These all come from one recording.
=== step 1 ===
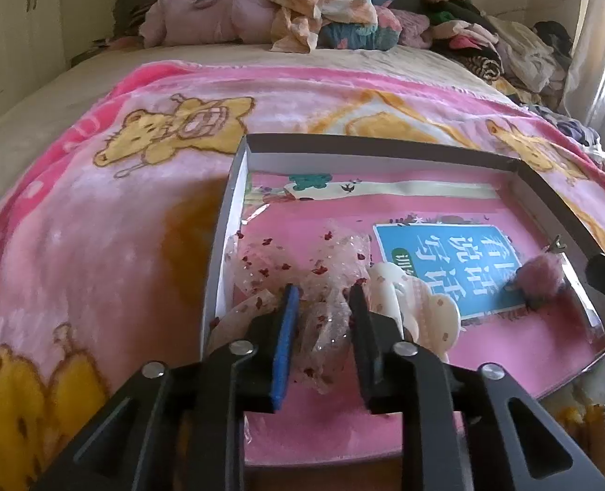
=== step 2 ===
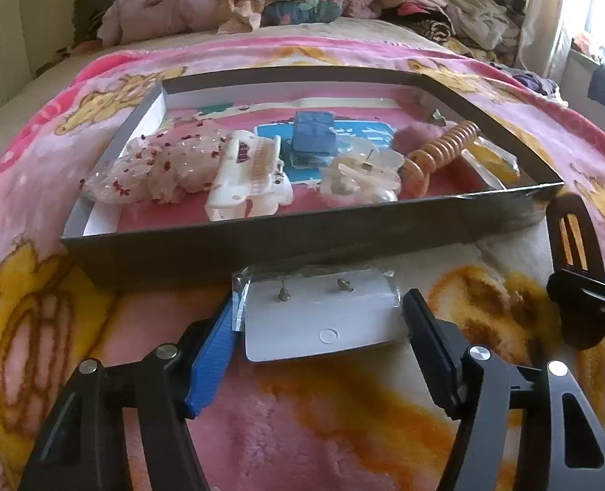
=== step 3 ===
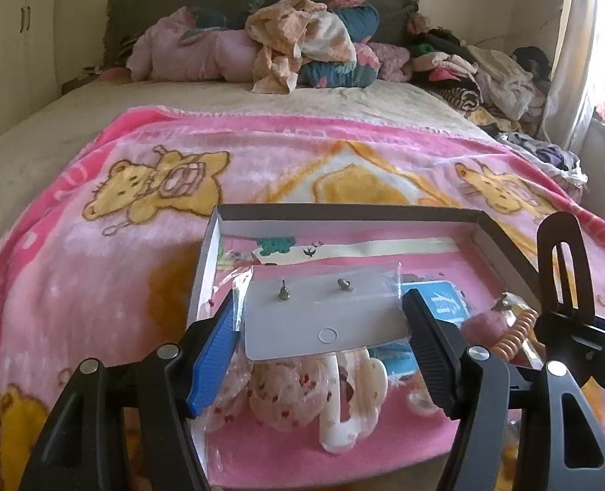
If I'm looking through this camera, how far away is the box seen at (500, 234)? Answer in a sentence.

From the viewpoint of this photo, the box seen at (500, 234) is 26.9 cm away.

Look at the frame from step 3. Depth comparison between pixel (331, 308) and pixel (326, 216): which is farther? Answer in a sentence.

For pixel (331, 308) versus pixel (326, 216), the deeper object is pixel (326, 216).

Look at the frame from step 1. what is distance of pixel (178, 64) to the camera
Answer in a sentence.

The estimated depth of pixel (178, 64) from the camera is 47.3 cm.

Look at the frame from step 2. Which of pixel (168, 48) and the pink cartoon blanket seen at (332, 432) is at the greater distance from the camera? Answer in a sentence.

Measured from the camera, the farther of pixel (168, 48) and the pink cartoon blanket seen at (332, 432) is pixel (168, 48).

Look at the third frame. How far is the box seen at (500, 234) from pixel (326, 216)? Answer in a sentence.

The Euclidean distance from the box seen at (500, 234) to pixel (326, 216) measures 19.9 cm.

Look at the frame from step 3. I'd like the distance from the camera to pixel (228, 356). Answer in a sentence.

Pixel (228, 356) appears at a camera distance of 9.6 cm.

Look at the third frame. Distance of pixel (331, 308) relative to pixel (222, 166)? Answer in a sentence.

The actual distance between pixel (222, 166) and pixel (331, 308) is close to 32.5 cm.

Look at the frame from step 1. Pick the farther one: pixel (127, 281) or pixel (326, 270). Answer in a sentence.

Between pixel (127, 281) and pixel (326, 270), the greater distance from the camera belongs to pixel (127, 281).

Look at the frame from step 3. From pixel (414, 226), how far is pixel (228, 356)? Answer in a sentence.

distance from pixel (414, 226) to pixel (228, 356) is roughly 25.5 cm

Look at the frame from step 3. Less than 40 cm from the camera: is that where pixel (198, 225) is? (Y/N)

Y

